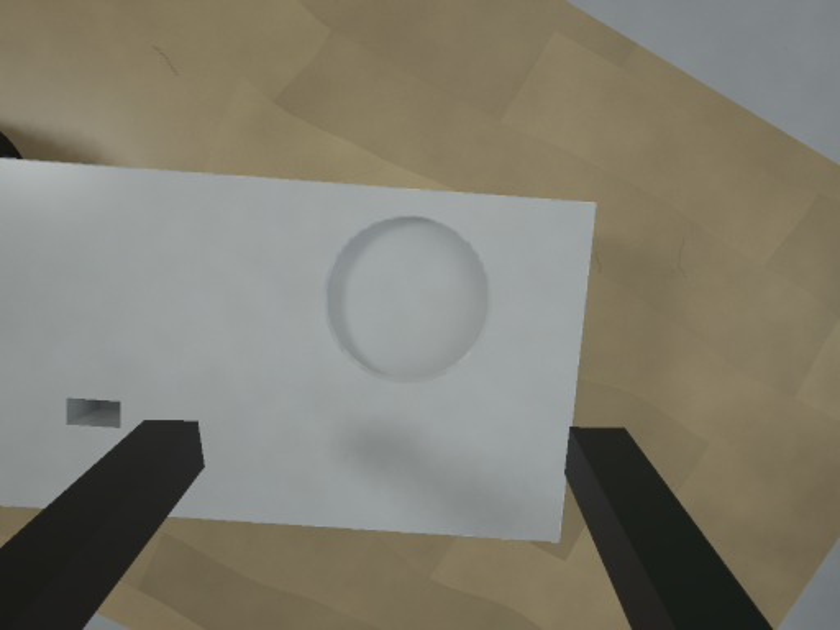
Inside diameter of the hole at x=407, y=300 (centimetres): 5.1
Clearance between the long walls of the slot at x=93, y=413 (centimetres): 0.8
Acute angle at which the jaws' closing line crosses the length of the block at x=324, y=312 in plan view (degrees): 4
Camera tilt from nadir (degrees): 6
